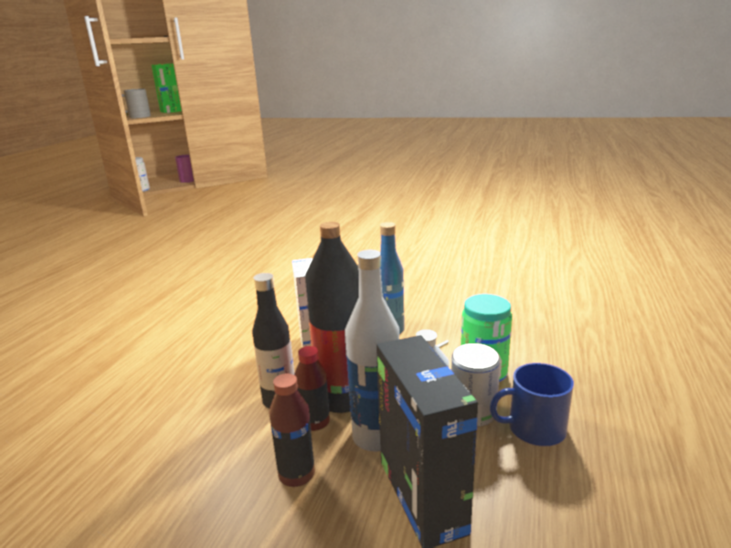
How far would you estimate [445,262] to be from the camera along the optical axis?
4.687ft

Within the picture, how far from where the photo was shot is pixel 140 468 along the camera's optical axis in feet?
2.549

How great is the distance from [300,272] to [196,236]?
85.7 centimetres

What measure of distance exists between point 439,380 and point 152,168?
219.4cm

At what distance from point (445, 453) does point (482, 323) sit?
1.094 ft

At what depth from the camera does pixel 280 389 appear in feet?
2.233

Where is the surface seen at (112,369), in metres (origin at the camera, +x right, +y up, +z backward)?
(-0.486, -0.184, -1.021)

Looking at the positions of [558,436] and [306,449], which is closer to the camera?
[306,449]

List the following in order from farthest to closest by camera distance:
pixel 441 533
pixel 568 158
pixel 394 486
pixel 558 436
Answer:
pixel 568 158, pixel 558 436, pixel 394 486, pixel 441 533

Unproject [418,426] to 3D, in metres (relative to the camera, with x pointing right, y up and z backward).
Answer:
(0.058, -0.165, -0.572)

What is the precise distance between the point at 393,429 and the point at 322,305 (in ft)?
0.716

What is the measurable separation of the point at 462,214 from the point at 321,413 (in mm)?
1135

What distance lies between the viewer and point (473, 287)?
4.210ft

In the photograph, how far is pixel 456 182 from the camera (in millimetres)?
2194

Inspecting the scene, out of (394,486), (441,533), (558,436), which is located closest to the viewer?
(441,533)

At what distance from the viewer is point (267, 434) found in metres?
0.834

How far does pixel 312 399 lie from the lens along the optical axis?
0.811 m

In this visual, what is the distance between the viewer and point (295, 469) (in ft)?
2.364

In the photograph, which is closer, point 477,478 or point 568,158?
point 477,478

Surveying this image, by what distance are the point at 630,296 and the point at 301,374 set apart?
2.668 ft

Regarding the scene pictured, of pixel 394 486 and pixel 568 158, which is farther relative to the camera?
pixel 568 158

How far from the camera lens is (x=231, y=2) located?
209.2 centimetres

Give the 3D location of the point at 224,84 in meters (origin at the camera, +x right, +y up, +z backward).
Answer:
(-0.580, 0.780, -2.183)
